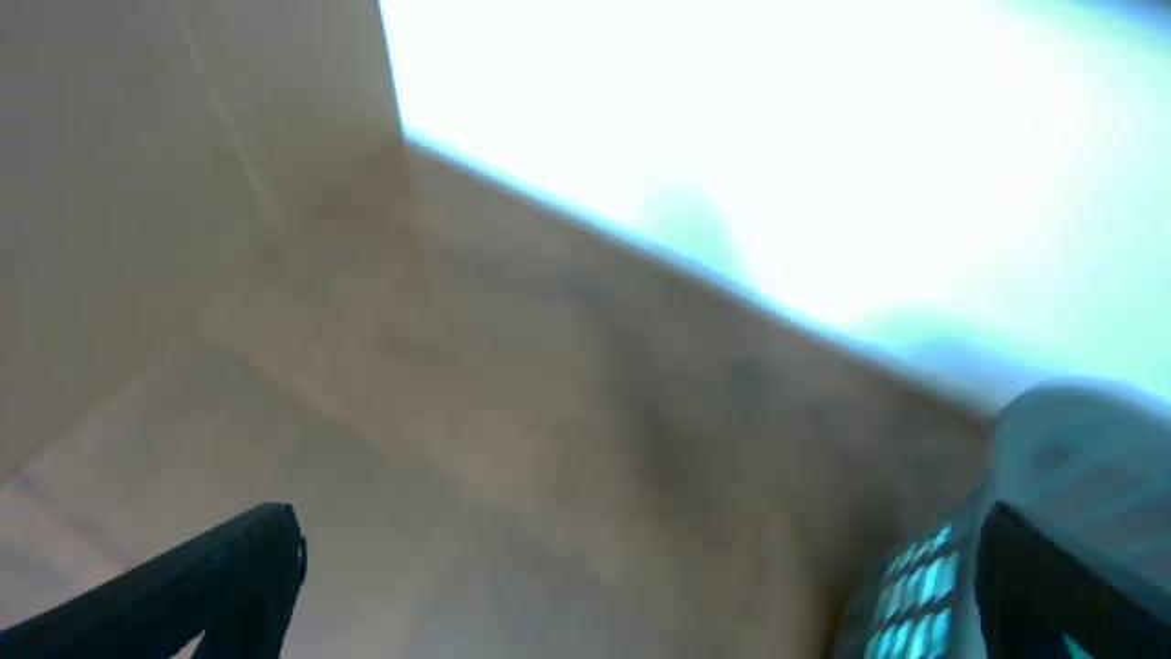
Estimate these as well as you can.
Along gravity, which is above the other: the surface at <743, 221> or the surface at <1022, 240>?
the surface at <1022, 240>

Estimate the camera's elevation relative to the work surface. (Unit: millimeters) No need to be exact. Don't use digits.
five hundred forty-nine millimetres

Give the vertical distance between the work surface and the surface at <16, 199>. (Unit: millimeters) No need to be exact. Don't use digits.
two hundred millimetres

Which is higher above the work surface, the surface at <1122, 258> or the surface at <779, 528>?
the surface at <1122, 258>

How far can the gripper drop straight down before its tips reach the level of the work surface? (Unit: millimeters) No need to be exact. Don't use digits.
four hundred fifty-two millimetres

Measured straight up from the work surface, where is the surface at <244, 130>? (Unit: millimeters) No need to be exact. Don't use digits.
one hundred forty-one millimetres

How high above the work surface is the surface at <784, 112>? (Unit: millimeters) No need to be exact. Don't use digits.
two hundred thirty-six millimetres

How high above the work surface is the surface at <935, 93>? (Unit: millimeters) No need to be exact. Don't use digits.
two hundred ninety-seven millimetres

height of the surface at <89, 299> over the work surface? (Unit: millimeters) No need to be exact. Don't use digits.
ninety-three millimetres

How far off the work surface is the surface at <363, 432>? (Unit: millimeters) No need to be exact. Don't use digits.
zero millimetres

